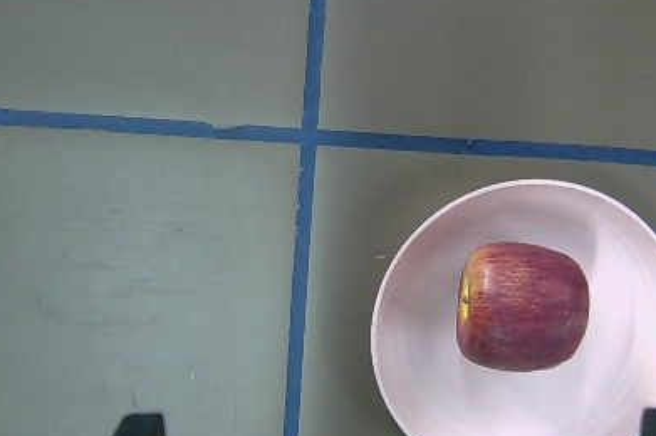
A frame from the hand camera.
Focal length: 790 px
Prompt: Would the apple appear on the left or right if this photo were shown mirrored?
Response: left

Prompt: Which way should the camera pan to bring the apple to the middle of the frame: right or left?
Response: right

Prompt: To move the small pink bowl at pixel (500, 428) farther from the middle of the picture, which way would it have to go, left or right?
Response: right

